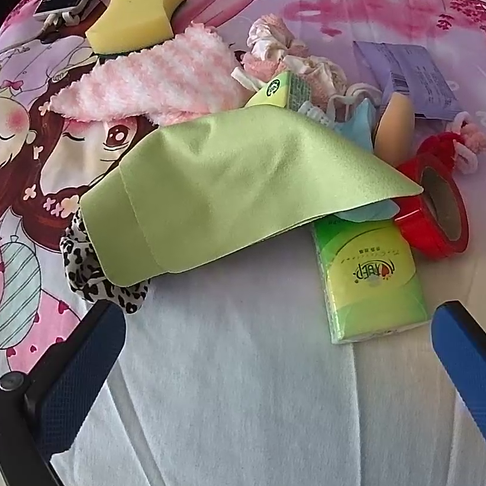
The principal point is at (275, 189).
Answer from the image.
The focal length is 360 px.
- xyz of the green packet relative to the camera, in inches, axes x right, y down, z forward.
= (1.7, 1.3, 6.6)
